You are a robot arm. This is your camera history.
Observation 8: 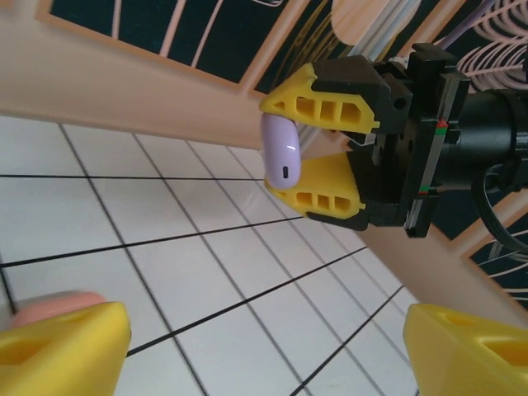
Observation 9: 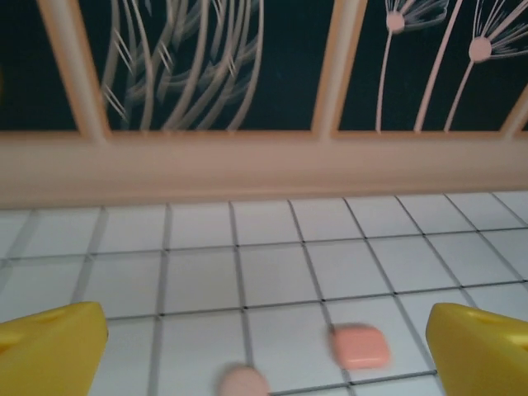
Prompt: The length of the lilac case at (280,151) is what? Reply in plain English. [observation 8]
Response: The estimated length of the lilac case at (280,151) is 4.1 cm.

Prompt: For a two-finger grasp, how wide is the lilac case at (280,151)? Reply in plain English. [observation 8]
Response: The lilac case at (280,151) is approximately 2.1 cm in width.

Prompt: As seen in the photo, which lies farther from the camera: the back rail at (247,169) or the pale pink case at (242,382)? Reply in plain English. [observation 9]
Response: Seen from the camera, of the back rail at (247,169) and the pale pink case at (242,382) the further one is the back rail.

